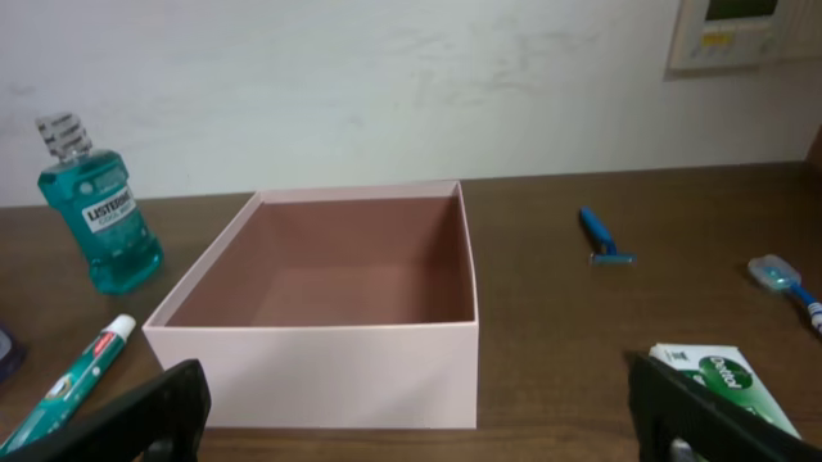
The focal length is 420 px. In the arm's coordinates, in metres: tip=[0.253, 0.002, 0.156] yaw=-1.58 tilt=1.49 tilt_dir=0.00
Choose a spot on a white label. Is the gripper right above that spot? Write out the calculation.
White label: pixel (109, 211)
Going straight down, the gripper lands: below the image
Gap right in the image ≈ -0.299 m
Gap up in the image ≈ 0.289 m
Image right, in the arm's axes = (cos(yaw), sin(yaw)) = (cos(-1.58), sin(-1.58)) = (-0.009, -1.000)
Image up, in the arm's axes = (-sin(yaw), cos(yaw)) = (1.000, -0.009)
Move = gap right · image right + gap up · image up = -0.299 · (-0.009, -1.000) + 0.289 · (1.000, -0.009) = (0.292, 0.296) m
Goal = tip + move = (0.253, 0.002) + (0.292, 0.296) = (0.545, 0.298) m
Distance to move = √(0.292² + 0.296²) = 0.416 m
Lined up (within 0.02 m)? 0.416 ≥ 0.02, so no
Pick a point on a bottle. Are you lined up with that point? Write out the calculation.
Bottle: pixel (84, 186)
Going straight down, the gripper lands: below the image
Gap right in the image ≈ -0.307 m
Gap up in the image ≈ 0.283 m
Image right, in the arm's axes = (cos(yaw), sin(yaw)) = (cos(-1.58), sin(-1.58)) = (-0.009, -1.000)
Image up, in the arm's axes = (-sin(yaw), cos(yaw)) = (1.000, -0.009)
Move = gap right · image right + gap up · image up = -0.307 · (-0.009, -1.000) + 0.283 · (1.000, -0.009) = (0.286, 0.304) m
Goal = tip + move = (0.253, 0.002) + (0.286, 0.304) = (0.539, 0.306) m
Distance to move = √(0.286² + 0.304²) = 0.417 m
Lined up (within 0.02 m)? 0.417 ≥ 0.02, so no
